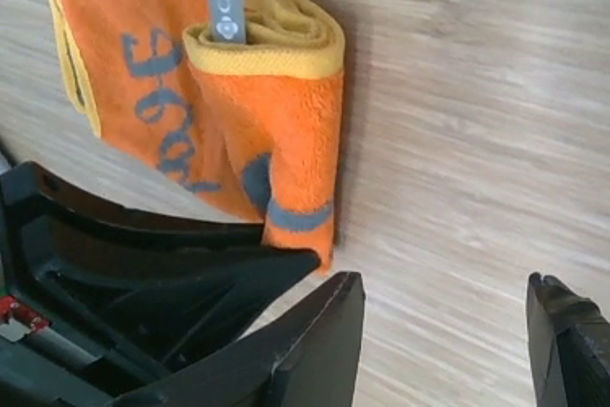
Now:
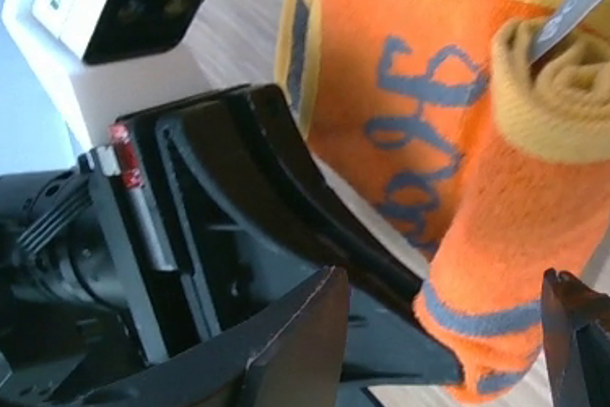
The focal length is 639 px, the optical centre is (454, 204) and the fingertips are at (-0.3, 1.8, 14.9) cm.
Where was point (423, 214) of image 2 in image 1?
[186, 160]
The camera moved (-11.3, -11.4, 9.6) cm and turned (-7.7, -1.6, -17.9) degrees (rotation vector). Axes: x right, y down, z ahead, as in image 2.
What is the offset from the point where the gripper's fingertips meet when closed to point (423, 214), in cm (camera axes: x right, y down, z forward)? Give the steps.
In image 1: (186, 160)
Lens distortion: small
With the camera's turn undone = (186, 160) rotated by (7.7, 1.6, 17.9) degrees = (240, -5)
Parallax in y = -5 - 214 = -219 px
Pixels from centre = -5 - 204 = -209 px
Depth = (focal length * move down - pixels from centre * move ahead) / parallax = (639 * (-11.4) - (-209) * 9.6) / (-219) = (-7284.6 - (-2006.4)) / (-219) = -5278.2 / (-219) = 24.1 cm
Right of the camera = (x - centre x) * depth / focal length = (423 - 454) * 24.1 / 639 = -1.2 cm
Down from the camera = (y - centre y) * depth / focal length = (214 - 204) * 24.1 / 639 = 0.4 cm
Offset = (right, down, depth) - fingertips = (-1.2, 0.4, 24.1) - (-0.3, 1.8, 14.9) = (-0.9, -1.4, 9.2) cm
Between the fingers? no
